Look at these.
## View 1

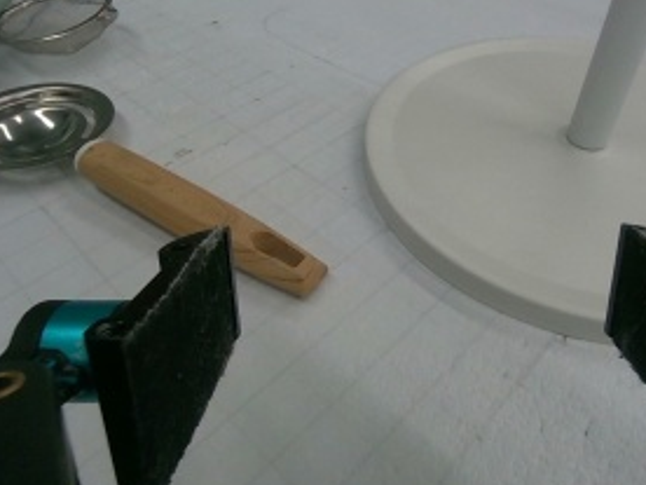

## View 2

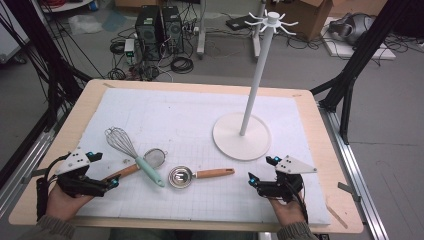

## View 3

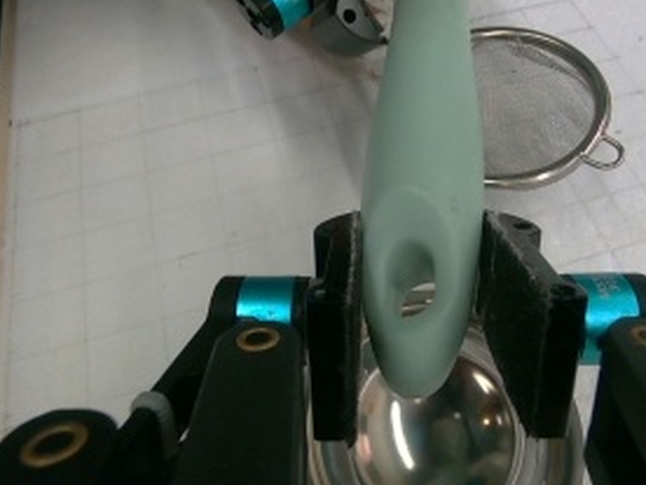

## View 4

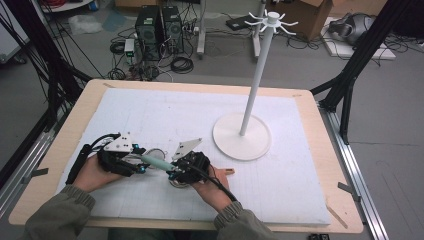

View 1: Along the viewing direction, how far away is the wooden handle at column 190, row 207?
Around 8.0 inches.
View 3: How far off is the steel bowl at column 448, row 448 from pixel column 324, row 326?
About 3.0 inches.
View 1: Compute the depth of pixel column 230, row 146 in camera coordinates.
About 10.1 inches.
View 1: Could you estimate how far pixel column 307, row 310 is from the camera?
The camera is 7.4 inches from pixel column 307, row 310.
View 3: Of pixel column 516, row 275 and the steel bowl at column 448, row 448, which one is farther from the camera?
It's the steel bowl at column 448, row 448.
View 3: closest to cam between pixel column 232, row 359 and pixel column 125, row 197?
Going with pixel column 232, row 359.
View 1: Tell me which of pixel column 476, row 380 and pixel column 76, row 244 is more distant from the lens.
Pixel column 76, row 244 is deeper.
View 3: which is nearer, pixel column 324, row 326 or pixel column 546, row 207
I'd say pixel column 324, row 326.
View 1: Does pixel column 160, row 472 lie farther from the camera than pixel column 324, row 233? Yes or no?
no
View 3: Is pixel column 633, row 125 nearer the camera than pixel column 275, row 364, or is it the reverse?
Pixel column 275, row 364, it seems.
